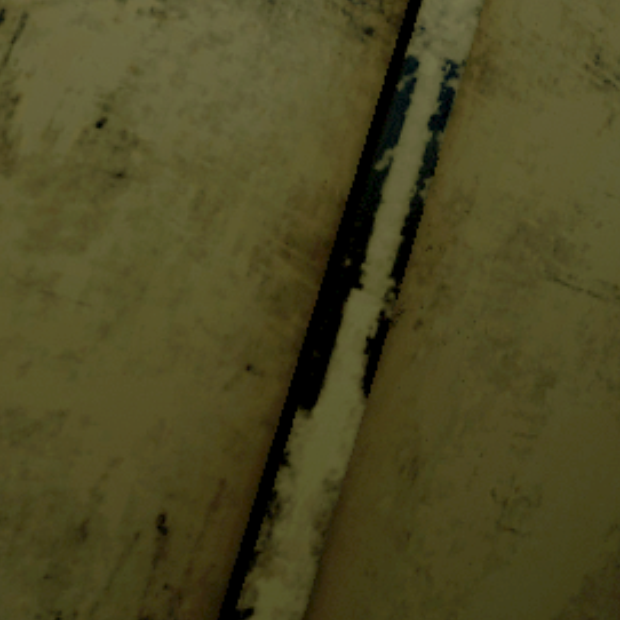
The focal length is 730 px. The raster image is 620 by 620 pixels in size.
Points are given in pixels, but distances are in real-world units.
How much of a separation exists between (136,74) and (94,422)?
0.64 meters

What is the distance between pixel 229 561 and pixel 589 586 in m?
0.89

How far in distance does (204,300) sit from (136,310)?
0.12m

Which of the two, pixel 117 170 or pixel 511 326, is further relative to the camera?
pixel 511 326

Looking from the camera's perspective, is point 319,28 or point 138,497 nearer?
point 319,28

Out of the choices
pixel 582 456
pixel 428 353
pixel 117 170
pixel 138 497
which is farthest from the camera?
pixel 582 456

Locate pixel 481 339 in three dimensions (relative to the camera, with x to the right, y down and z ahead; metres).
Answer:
(0.39, 0.06, 1.66)

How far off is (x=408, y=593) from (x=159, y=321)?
31.8 inches

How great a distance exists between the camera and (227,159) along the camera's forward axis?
4.68ft

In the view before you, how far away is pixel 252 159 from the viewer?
56.7 inches

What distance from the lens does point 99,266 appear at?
1.41 m

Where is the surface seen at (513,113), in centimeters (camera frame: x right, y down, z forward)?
(46, -45, 158)

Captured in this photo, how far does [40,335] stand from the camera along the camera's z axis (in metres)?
1.41

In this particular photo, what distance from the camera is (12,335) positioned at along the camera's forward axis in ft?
4.57

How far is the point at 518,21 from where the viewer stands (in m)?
1.54

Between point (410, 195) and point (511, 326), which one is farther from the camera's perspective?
point (511, 326)

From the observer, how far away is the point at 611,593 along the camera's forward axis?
1.90m

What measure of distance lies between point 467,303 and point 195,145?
685 millimetres

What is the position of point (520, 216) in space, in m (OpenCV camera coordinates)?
(0.48, -0.22, 1.63)

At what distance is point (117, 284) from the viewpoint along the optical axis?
1.42 meters

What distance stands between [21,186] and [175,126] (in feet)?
0.92

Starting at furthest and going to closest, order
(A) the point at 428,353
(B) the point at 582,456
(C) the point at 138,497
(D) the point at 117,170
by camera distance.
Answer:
(B) the point at 582,456, (A) the point at 428,353, (C) the point at 138,497, (D) the point at 117,170

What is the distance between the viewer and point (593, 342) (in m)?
1.75
